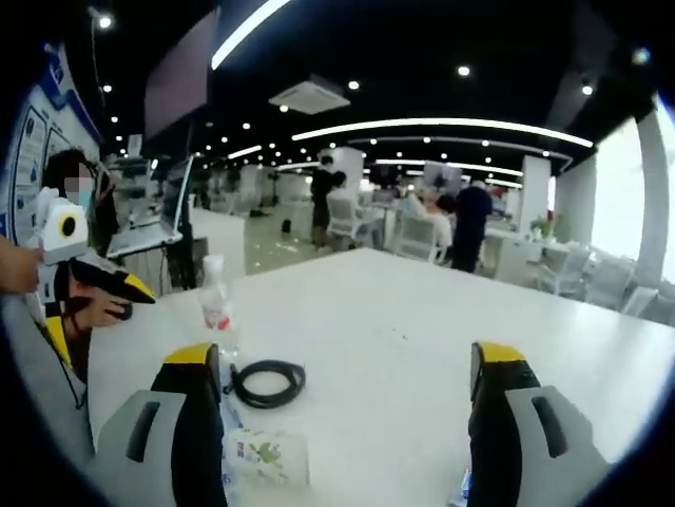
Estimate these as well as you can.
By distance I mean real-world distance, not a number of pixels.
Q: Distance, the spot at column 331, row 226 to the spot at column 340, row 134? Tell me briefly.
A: The distance is about 2.79 m.
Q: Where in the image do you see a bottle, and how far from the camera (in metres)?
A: column 216, row 301, 0.29 m
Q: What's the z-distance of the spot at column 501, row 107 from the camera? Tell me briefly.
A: Roughly 2.37 m from the viewpoint.
